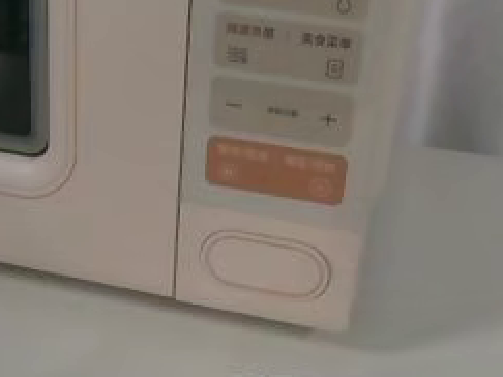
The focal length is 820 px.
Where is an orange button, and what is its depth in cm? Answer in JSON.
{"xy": [276, 172], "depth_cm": 34.0}
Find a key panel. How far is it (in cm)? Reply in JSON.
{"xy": [284, 63], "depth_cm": 32.1}
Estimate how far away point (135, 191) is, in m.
0.360
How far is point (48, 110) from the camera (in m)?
0.363
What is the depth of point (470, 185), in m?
0.544
